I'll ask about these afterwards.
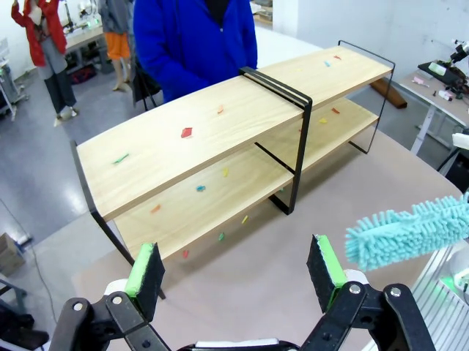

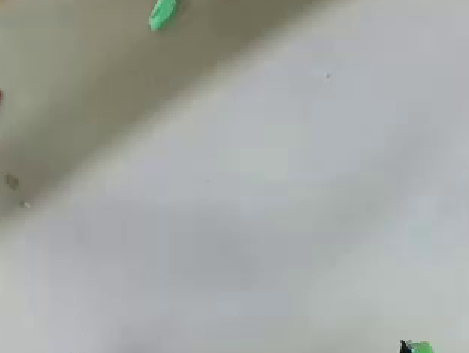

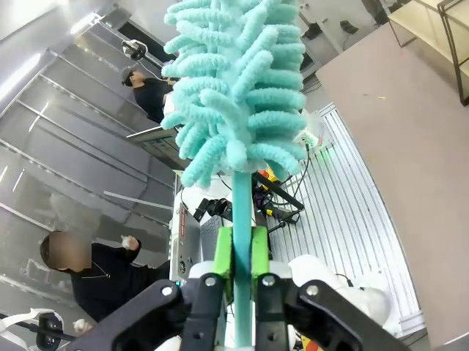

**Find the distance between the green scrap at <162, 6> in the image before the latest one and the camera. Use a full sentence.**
The green scrap at <162, 6> in the image before the latest one appears at a camera distance of 25.6 cm.

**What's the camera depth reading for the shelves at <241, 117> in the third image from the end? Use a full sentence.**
The z-distance from the camera to the shelves at <241, 117> in the third image from the end is 46.4 cm.

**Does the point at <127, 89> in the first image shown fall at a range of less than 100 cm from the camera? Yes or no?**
no

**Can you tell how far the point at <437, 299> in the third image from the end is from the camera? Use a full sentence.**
The point at <437, 299> in the third image from the end appears at a camera distance of 62.2 cm.

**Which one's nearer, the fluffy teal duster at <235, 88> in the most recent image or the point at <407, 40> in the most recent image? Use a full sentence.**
Out of the fluffy teal duster at <235, 88> in the most recent image and the point at <407, 40> in the most recent image, closest to the camera is the fluffy teal duster at <235, 88> in the most recent image.

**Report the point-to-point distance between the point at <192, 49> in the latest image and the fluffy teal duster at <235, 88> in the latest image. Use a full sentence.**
The point at <192, 49> in the latest image and the fluffy teal duster at <235, 88> in the latest image sit about 3.5 cm from each other.

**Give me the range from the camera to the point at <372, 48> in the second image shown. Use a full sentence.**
The point at <372, 48> in the second image shown sits 24.3 cm from the camera.

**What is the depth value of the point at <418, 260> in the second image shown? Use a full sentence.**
The estimated depth of the point at <418, 260> in the second image shown from the camera is 22.6 cm.

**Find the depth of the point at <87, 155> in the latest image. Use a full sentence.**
The z-distance from the camera to the point at <87, 155> in the latest image is 286.9 cm.

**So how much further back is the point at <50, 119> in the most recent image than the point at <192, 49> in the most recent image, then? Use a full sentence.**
The difference in camera distance, the point at <50, 119> in the most recent image minus the point at <192, 49> in the most recent image, is 246.4 cm.

